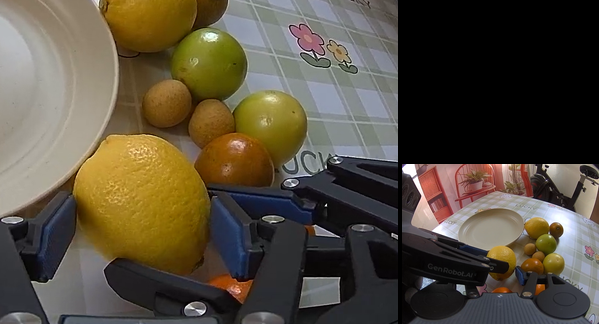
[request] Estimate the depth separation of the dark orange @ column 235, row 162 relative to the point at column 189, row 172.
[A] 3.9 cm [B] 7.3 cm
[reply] [A] 3.9 cm
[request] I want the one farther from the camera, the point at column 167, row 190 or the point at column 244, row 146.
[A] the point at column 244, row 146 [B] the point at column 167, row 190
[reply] [A] the point at column 244, row 146
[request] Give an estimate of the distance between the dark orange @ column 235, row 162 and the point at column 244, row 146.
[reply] 1.0 cm.
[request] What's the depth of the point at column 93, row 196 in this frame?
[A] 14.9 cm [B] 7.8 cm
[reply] [A] 14.9 cm
